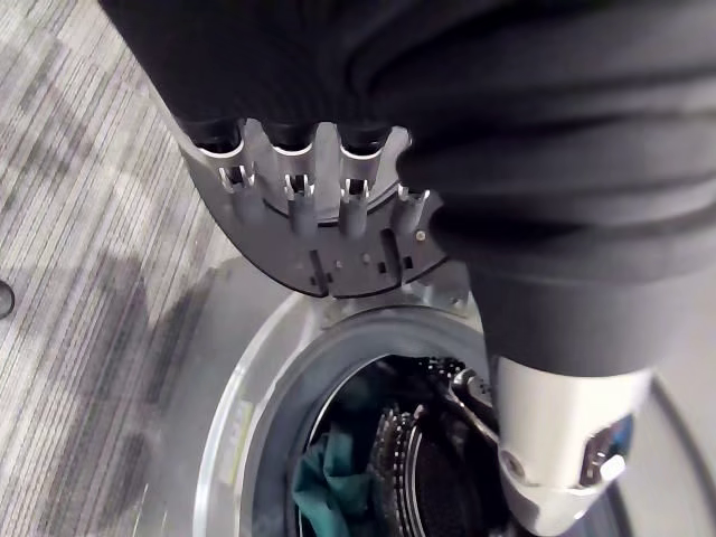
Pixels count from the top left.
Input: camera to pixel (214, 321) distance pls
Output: Around 60.2 cm
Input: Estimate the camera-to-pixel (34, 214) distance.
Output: Around 46.2 cm
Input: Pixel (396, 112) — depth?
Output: Around 6.2 cm
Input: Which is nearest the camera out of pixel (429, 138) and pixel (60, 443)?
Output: Pixel (429, 138)
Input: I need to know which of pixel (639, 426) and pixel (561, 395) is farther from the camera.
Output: Pixel (639, 426)
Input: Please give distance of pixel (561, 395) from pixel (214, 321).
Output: Around 61.8 cm
